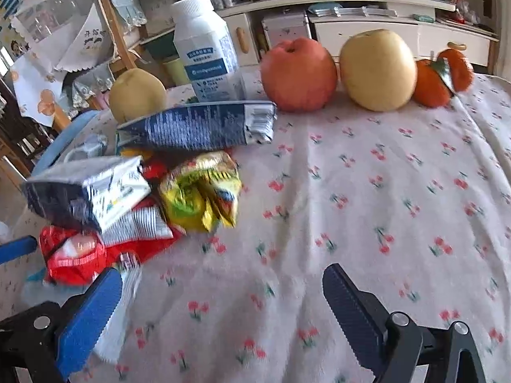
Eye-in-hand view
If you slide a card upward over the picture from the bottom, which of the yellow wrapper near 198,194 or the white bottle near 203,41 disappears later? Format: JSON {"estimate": "the white bottle"}
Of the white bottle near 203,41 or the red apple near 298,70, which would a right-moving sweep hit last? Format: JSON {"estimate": "the red apple"}
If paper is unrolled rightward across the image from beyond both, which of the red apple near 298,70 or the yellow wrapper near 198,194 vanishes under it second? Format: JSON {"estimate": "the red apple"}
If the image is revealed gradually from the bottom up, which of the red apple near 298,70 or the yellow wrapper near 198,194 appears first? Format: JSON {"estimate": "the yellow wrapper"}
